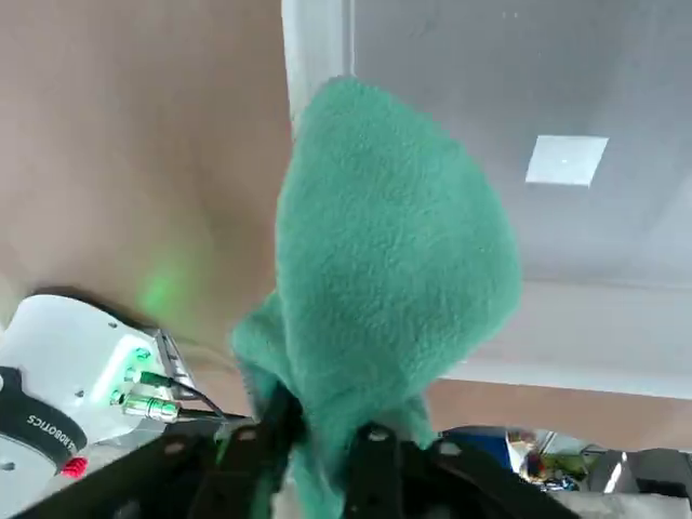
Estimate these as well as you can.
From the viewpoint of this photo, the surface at (273, 172) is 32.7 cm away.
The surface at (118, 373) has a depth from the camera of 46.7 cm.
The range from the camera to the surface at (430, 23) is 23.9 cm.
